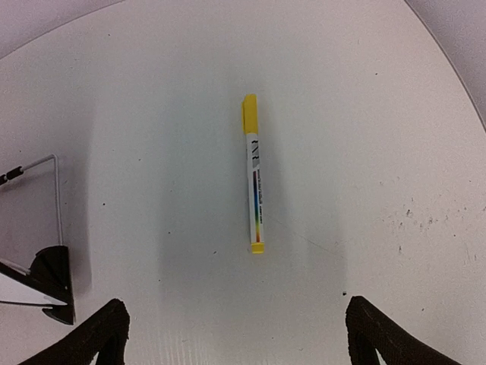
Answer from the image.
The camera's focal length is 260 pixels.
According to the wrist camera, the yellow cap at pixel (248, 106) sits relative to the claw's center line at 5 centimeters up.
Laterally, the yellow cap at pixel (248, 106) lies away from the gripper tips by 1 centimeter to the right.
The along-axis distance from the fingertips to the yellow cap at pixel (248, 106) works out to 18 centimeters.
